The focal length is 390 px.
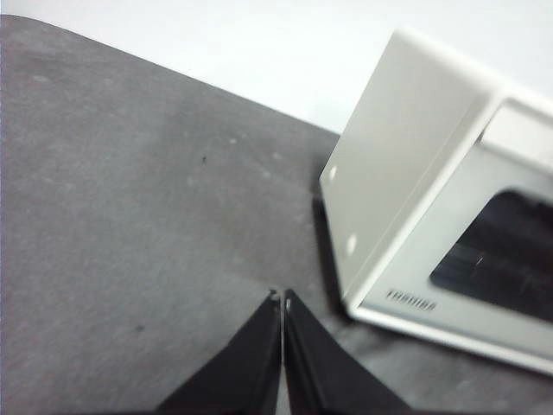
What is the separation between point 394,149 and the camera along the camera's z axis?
29.9 cm

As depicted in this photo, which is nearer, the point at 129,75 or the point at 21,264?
the point at 21,264

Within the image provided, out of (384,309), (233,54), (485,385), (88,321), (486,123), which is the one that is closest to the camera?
(486,123)

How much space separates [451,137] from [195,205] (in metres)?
0.245

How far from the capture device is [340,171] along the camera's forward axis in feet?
1.341

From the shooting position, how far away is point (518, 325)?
1.057ft

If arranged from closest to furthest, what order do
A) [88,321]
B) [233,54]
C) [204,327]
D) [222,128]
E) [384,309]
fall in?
[88,321], [204,327], [384,309], [222,128], [233,54]

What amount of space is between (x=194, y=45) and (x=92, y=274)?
0.520 m

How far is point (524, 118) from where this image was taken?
0.707 ft

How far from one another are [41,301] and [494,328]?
334mm

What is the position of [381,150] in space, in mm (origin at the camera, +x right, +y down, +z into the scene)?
(81, -48, 322)

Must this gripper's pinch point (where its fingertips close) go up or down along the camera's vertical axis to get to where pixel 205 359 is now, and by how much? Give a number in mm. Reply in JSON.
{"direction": "down", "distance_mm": 67}

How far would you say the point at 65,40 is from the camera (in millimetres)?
625

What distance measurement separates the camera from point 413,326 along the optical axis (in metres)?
0.312

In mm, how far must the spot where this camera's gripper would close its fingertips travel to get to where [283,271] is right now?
233

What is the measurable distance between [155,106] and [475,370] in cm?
48.8

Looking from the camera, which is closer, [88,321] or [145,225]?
[88,321]

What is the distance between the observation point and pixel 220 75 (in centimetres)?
70.5

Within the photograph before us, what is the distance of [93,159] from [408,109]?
0.968ft

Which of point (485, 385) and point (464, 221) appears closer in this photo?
point (464, 221)

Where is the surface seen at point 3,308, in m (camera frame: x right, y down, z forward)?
(-0.162, 0.058, 0.228)

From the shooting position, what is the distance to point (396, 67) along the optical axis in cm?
34.7

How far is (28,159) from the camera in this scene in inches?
13.72

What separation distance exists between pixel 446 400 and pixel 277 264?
0.170 m

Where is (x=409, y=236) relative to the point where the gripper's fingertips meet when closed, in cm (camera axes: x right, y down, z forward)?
(8.1, -1.1, 13.3)

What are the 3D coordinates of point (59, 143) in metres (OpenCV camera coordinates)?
(-0.220, -0.064, 0.387)

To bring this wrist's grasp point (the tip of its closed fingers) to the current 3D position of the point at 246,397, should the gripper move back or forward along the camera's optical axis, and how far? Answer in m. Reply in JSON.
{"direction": "back", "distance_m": 0.055}
